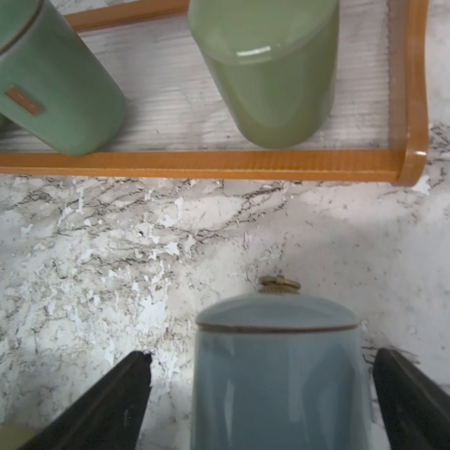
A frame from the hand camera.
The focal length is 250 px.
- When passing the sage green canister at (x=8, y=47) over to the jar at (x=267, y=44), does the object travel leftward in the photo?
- no
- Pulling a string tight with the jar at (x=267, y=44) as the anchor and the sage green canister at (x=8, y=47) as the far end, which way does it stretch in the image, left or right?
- left
